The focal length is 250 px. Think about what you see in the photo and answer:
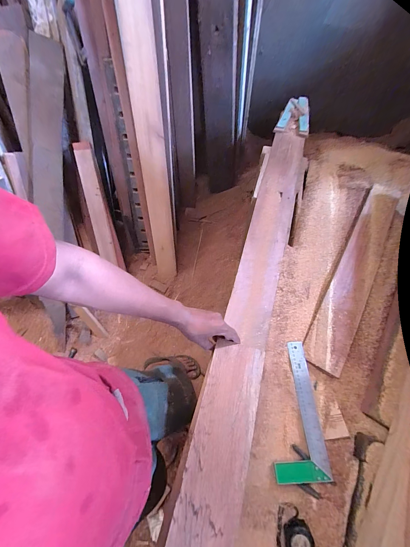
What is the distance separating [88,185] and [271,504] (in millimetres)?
1375

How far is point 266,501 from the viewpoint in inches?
22.41

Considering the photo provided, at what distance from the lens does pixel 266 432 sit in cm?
60.2

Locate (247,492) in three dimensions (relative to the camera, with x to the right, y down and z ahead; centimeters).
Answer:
(9.6, 49.2, 56.0)

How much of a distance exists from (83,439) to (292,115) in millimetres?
1480

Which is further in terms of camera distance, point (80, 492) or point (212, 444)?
point (212, 444)

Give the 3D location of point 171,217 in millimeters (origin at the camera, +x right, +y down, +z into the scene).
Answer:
(-199, -333, 1465)

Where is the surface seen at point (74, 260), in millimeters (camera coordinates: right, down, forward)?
(-176, -18, 328)

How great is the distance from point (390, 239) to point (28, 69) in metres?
1.749

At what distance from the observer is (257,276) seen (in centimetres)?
77.9

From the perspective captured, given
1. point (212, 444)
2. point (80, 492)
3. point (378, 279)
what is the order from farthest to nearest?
point (378, 279)
point (212, 444)
point (80, 492)

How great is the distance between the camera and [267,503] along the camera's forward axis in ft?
1.866

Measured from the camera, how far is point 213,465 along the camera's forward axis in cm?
45.6

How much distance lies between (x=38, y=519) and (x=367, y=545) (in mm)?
674

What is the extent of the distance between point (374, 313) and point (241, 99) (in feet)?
4.454

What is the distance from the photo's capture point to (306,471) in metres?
0.574

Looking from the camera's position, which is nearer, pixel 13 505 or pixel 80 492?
pixel 13 505

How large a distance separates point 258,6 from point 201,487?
1.819 metres

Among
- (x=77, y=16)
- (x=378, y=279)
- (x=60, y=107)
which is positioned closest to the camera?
(x=378, y=279)

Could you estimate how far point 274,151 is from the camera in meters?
1.100

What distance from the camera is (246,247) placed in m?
0.831

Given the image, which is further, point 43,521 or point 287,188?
point 287,188

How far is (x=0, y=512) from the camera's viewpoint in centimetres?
16.1
